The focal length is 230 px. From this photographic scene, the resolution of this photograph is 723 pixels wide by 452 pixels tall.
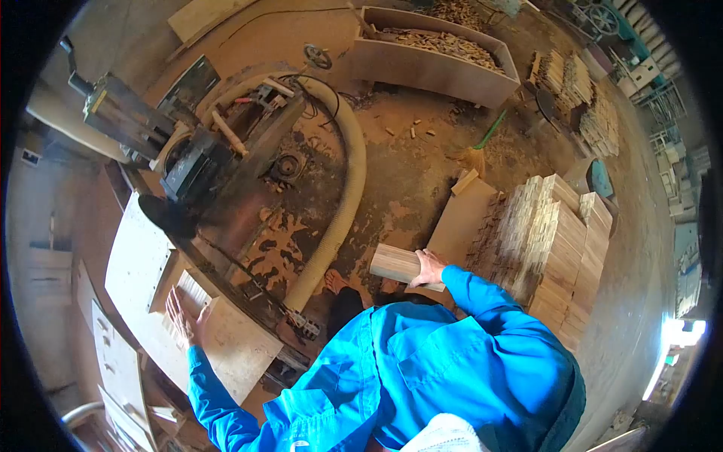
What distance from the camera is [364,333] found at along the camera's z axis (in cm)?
40.6

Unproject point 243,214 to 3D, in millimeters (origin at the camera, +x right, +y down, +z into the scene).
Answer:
(-686, -73, 1210)

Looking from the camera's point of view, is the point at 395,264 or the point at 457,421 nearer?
the point at 457,421

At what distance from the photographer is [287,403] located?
237mm

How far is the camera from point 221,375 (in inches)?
20.93

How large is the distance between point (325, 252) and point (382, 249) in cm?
74.8

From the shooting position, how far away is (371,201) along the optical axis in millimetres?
1554

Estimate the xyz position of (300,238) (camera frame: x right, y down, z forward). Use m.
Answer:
(-0.411, 0.069, 1.499)

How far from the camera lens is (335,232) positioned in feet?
4.809

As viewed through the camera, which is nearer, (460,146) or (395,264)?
(395,264)

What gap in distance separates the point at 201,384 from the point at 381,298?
3.891 feet

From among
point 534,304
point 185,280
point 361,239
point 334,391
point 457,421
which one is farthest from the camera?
point 361,239

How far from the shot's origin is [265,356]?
0.550m

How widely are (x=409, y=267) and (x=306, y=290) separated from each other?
873mm

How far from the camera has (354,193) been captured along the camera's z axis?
150.2 centimetres

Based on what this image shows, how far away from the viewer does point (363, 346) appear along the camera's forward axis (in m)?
0.368

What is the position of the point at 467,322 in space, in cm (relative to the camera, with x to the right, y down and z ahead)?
(13.1, 12.0, 25.5)

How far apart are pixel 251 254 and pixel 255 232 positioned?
0.172m

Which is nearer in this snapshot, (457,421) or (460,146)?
(457,421)

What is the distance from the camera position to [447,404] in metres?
0.171

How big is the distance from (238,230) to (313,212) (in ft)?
1.657

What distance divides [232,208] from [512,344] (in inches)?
49.91

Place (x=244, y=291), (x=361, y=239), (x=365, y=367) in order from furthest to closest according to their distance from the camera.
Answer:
1. (x=361, y=239)
2. (x=244, y=291)
3. (x=365, y=367)
